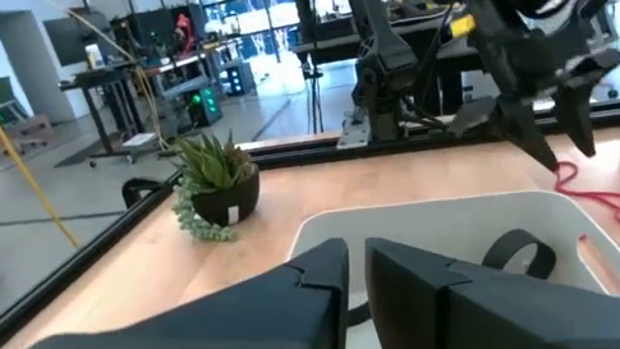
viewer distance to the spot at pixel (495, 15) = 437mm.
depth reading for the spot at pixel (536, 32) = 404mm.
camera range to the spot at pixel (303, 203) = 561mm.
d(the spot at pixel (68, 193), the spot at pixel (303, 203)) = 3764mm.
